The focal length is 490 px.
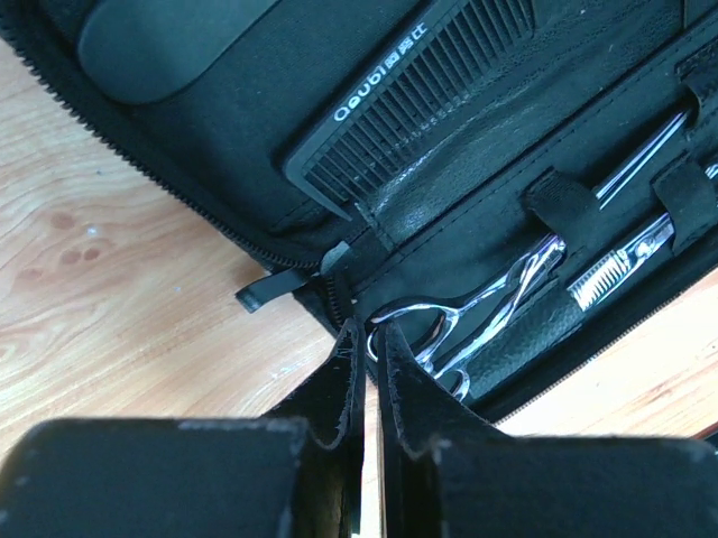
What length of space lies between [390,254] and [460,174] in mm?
33

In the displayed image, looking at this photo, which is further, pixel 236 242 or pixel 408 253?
pixel 408 253

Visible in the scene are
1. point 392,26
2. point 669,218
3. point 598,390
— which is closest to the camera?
point 392,26

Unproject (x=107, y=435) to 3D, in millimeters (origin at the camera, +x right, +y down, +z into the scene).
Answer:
(-17, 12, 34)

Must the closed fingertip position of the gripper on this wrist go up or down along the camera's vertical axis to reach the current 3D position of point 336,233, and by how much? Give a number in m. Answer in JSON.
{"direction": "up", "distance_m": 0.030}

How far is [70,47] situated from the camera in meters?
0.108

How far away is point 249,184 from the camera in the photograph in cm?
13.4

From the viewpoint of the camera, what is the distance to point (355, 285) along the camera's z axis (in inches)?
6.19

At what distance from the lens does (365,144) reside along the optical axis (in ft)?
0.442

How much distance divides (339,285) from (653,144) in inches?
4.59

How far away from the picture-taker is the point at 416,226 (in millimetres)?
154

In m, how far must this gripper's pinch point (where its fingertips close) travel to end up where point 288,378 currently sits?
0.046

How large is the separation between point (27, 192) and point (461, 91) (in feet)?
0.388

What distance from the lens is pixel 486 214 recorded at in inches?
6.21

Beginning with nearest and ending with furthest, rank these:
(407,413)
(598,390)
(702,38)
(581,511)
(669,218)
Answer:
(581,511) → (407,413) → (702,38) → (669,218) → (598,390)

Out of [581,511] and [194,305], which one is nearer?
[581,511]

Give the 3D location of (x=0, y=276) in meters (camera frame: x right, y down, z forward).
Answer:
(-0.097, 0.002, 0.133)

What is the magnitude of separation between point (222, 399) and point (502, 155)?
12.7cm

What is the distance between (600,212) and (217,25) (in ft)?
0.444

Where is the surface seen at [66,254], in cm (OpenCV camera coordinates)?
(-8.0, -0.4, 13.6)

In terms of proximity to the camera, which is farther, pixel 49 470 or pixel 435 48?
pixel 435 48

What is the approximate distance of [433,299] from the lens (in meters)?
0.165

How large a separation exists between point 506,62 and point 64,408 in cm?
17.3

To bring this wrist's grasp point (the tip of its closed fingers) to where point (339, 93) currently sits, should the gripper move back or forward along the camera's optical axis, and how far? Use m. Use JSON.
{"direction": "back", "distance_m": 0.022}

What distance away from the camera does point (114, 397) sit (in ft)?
0.529

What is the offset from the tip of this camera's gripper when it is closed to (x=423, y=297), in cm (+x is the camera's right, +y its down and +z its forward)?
(1.8, -0.9, 1.6)

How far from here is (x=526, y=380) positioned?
0.195 m
